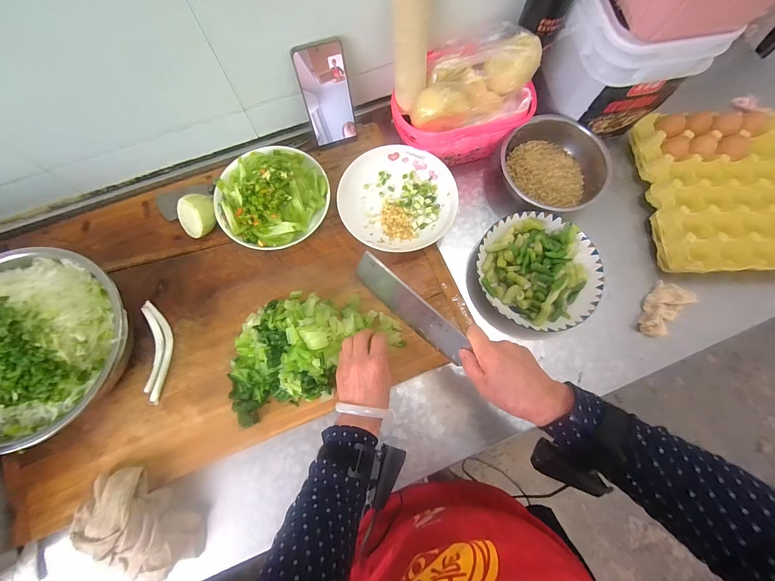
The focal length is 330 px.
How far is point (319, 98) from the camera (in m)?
0.527
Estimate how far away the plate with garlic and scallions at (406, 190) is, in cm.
55.7
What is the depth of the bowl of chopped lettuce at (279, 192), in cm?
53.6
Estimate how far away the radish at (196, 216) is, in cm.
53.2
